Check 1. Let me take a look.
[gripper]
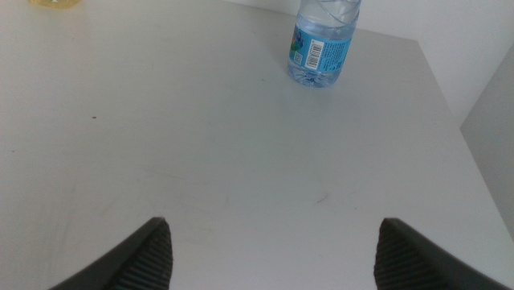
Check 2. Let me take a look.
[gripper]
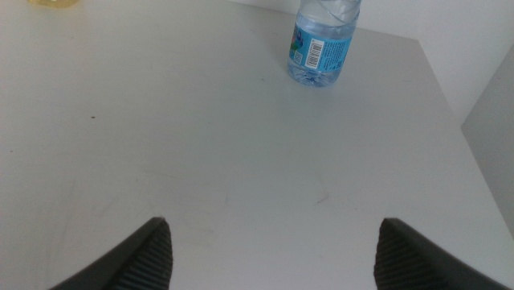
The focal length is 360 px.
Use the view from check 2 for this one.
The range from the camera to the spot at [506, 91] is 571 mm.
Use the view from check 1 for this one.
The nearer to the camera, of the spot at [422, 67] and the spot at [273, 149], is the spot at [273, 149].
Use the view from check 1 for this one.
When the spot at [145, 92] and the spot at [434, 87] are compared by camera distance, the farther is the spot at [434, 87].
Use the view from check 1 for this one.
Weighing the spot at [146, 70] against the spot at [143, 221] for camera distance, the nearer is the spot at [143, 221].
